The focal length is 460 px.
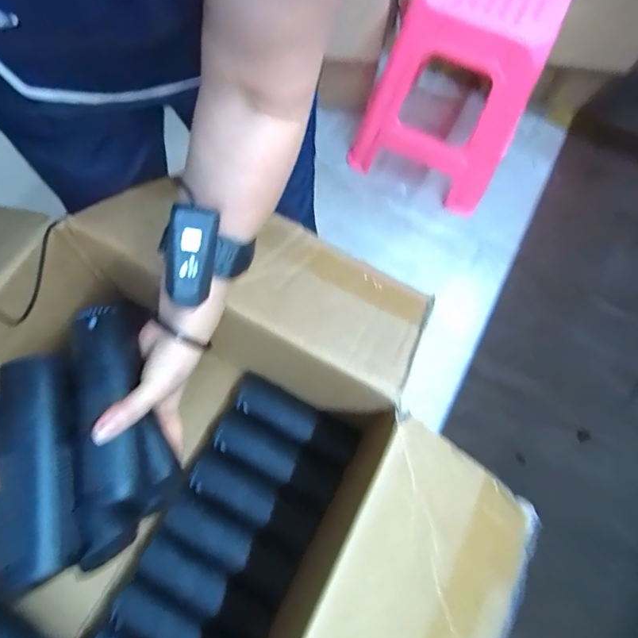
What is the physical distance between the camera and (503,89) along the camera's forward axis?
3.276ft

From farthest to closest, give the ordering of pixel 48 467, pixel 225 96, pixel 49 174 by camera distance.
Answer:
pixel 49 174
pixel 48 467
pixel 225 96

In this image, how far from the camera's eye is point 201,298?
0.338 metres

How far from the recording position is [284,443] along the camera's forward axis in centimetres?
59.0

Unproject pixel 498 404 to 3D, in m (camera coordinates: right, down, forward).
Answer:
(0.470, 0.225, 1.247)

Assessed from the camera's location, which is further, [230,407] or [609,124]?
[609,124]

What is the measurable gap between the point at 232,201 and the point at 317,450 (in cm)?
35.9

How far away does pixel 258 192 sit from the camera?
33.5cm

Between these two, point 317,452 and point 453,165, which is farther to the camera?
point 453,165

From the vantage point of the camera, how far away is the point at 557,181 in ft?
4.687

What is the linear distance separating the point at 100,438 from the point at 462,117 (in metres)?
1.483

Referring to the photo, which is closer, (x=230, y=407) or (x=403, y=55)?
(x=230, y=407)

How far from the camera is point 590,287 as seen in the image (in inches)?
53.36

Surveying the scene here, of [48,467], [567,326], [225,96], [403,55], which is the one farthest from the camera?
[567,326]

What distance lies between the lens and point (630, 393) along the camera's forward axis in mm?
1215

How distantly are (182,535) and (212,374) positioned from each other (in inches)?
8.14

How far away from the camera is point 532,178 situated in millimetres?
1346

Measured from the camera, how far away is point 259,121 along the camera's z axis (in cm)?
31.1

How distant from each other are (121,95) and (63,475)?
35.3 centimetres

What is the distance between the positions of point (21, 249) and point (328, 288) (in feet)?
1.038

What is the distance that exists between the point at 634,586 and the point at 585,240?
884 millimetres

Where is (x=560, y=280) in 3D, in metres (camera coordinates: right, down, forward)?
(0.684, -0.109, 1.353)

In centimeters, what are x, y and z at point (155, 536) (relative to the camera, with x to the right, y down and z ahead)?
(-19.3, 25.7, 54.1)
